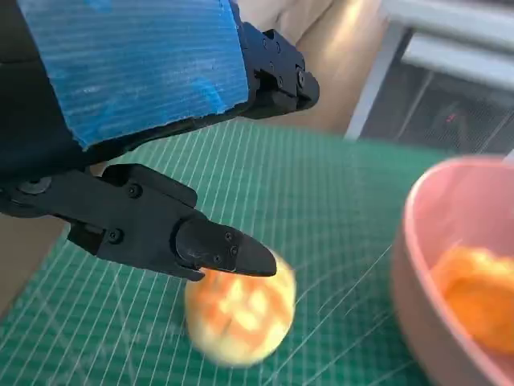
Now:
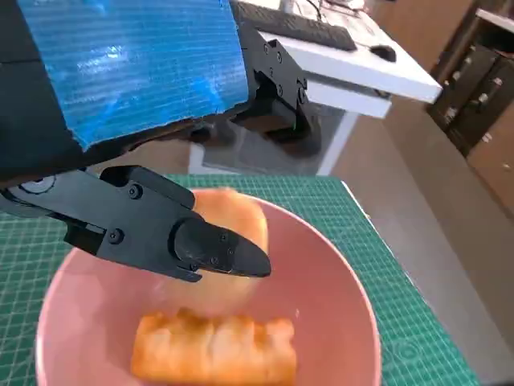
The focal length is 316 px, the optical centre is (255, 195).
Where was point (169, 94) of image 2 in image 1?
on the gripper
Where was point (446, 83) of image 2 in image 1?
out of view
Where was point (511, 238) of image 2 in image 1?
out of view
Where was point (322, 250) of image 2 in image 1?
out of view
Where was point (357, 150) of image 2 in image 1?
out of view
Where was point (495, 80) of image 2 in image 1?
out of view
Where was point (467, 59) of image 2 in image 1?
out of view
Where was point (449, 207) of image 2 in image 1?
out of view
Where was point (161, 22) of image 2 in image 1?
on the gripper
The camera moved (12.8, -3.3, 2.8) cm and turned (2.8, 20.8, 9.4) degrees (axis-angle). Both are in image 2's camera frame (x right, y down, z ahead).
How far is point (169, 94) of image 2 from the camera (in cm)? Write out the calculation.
Same point in image 1: it moves with the camera, so can't triangulate
Estimated depth ≈ 6.2 cm
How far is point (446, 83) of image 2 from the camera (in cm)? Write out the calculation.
Same point in image 1: out of view, so can't triangulate
Estimated depth ≈ 253.9 cm
